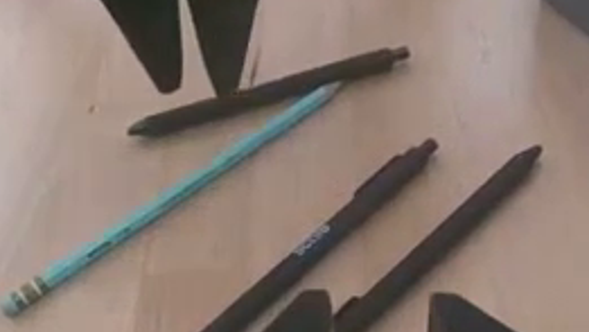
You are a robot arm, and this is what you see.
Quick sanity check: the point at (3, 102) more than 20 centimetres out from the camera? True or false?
True.
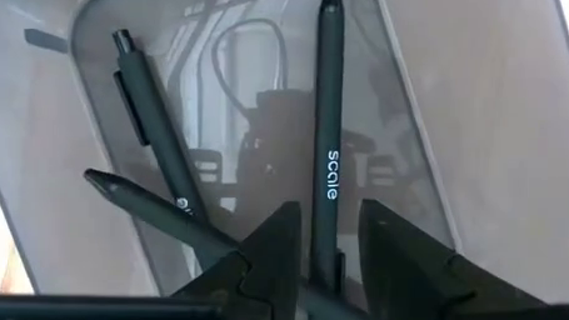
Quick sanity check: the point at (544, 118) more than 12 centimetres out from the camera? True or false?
True.
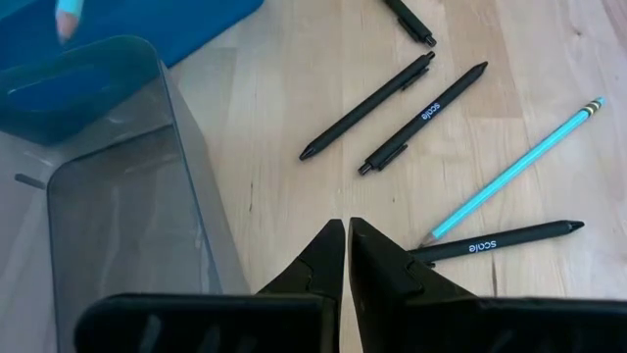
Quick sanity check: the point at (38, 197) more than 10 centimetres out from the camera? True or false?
True.
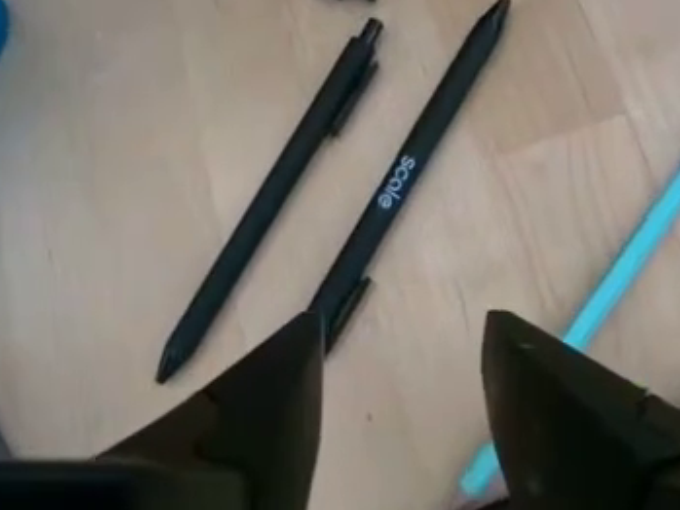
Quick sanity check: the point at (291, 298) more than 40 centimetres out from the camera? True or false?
False.
